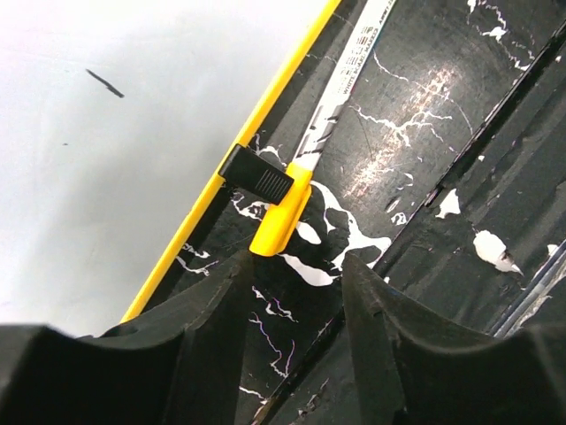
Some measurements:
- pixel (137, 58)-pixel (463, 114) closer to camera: pixel (137, 58)
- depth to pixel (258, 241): 6.4 inches
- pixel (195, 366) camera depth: 2.9 inches
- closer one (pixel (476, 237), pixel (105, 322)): pixel (105, 322)
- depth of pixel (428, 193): 6.7 inches
